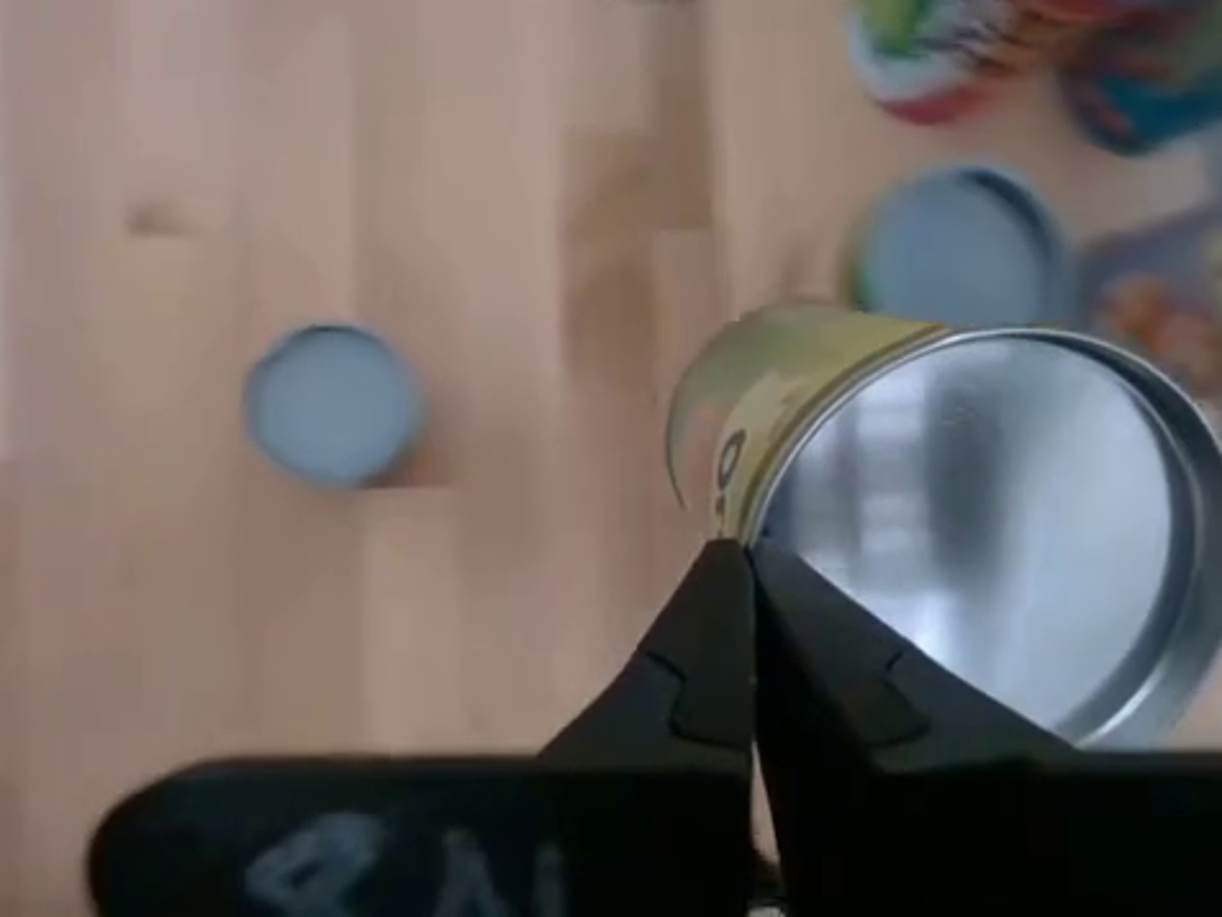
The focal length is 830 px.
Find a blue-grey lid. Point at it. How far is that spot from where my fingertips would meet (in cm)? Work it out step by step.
Where the fingertips would meet: pixel (736, 595), depth ~ 10.9 cm
Blue-grey lid: pixel (335, 394), depth ~ 32.5 cm
Ahead = object depth - fingertip depth = 32.5 - 10.9 = 21.6 cm
Right of the fingertips ~ -13.6 cm
Down from the fingertips ~ -4.2 cm
Straight-line distance = sqrt(ahead**2 + right**2 + down**2) = sqrt(21.6**2 + (-13.6)**2 + (-4.2)**2) = 25.9 cm
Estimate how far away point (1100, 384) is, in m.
0.132
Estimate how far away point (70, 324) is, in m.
0.351
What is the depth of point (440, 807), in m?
0.033
